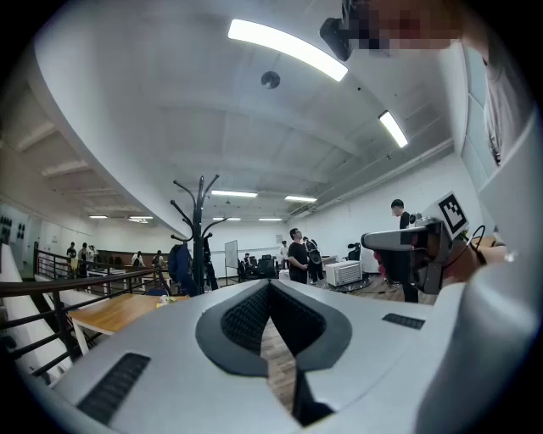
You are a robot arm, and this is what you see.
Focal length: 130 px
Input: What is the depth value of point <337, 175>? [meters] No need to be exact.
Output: About 4.1 m
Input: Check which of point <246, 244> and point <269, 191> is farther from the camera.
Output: Point <246, 244>
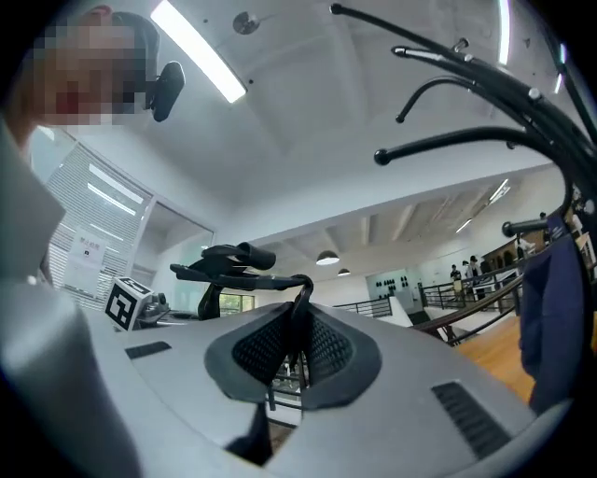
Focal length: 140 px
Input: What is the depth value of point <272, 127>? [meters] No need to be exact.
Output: About 1.8 m
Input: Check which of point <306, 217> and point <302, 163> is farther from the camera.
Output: Point <302, 163>
